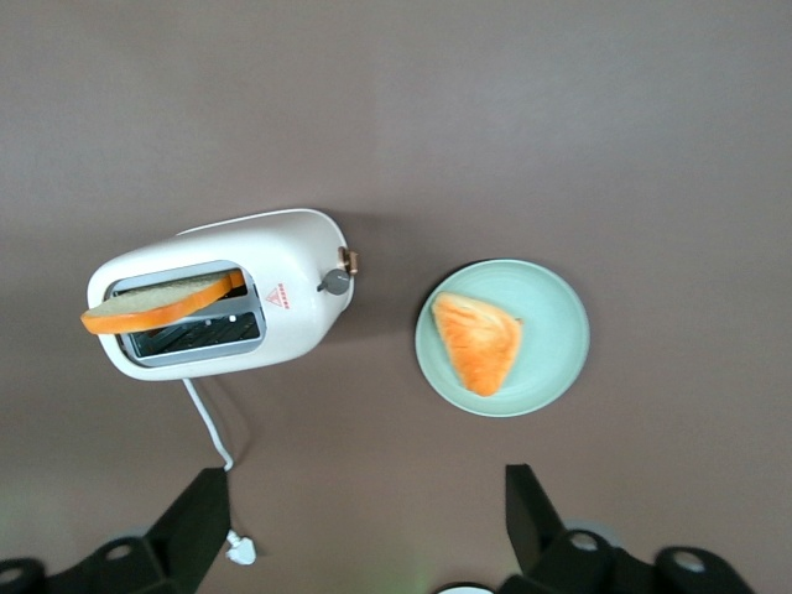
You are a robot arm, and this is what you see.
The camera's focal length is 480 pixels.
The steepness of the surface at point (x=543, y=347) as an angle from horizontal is 5 degrees.
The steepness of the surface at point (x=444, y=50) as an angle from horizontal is 0 degrees.
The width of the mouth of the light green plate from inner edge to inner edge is 18.9 cm.
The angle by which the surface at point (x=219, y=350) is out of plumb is 57 degrees.
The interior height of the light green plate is 1.3 cm.
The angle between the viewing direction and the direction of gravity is 17 degrees.
